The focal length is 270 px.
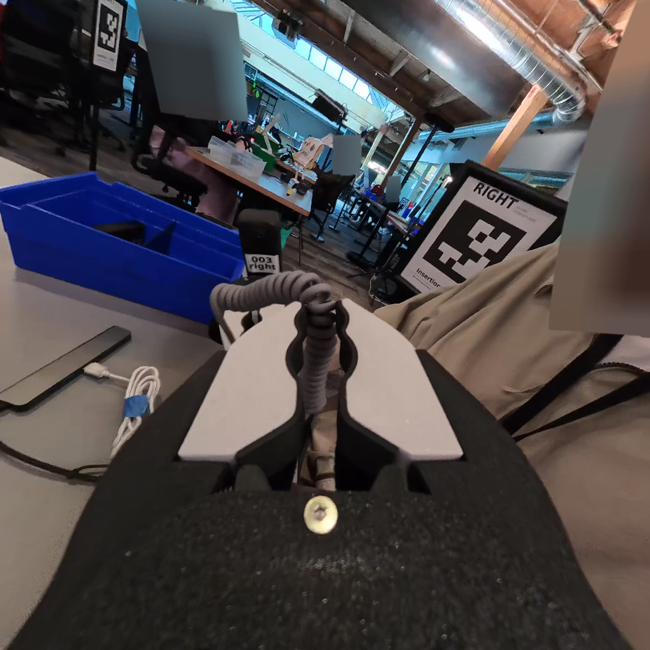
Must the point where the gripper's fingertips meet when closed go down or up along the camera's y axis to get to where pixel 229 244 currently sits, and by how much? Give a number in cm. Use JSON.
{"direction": "up", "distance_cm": 16.0}

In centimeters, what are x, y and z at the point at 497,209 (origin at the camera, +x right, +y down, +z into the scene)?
(35.8, -24.0, 56.5)

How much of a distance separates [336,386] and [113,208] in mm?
529

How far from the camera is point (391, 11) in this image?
295.0 cm

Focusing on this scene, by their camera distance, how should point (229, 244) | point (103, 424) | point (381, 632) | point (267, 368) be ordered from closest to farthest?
1. point (381, 632)
2. point (267, 368)
3. point (103, 424)
4. point (229, 244)

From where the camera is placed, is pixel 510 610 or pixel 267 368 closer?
pixel 510 610

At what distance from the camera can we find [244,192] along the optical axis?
1.673 meters

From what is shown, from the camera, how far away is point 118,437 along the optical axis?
0.256 metres

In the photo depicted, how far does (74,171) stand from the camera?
2.156m

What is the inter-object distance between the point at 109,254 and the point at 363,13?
14.098ft

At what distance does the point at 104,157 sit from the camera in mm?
2663

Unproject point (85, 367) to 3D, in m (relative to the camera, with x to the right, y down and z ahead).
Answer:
(-0.268, 0.048, 0.305)

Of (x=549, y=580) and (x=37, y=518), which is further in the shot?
(x=37, y=518)

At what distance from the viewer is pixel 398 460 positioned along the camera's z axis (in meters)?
0.063

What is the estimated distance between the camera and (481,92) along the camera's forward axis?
3.398 m

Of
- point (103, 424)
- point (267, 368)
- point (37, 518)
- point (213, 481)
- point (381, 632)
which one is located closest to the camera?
point (381, 632)

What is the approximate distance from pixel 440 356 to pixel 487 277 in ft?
0.481

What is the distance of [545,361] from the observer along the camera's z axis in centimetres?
32.1

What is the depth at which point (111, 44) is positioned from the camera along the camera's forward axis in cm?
129.2

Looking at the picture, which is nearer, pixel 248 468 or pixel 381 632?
pixel 381 632

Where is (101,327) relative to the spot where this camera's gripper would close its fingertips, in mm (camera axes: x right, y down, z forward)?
(-295, 13, 218)

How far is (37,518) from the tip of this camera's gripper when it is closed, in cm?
27.2

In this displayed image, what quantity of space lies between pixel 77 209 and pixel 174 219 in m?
0.145

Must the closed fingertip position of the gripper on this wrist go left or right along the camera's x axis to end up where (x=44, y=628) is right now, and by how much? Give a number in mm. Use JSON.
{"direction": "left", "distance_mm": 40}

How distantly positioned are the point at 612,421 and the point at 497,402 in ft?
0.328

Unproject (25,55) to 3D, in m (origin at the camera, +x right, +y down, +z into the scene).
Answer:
(-2.012, -1.808, 1.831)

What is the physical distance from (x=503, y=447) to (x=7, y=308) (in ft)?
1.619
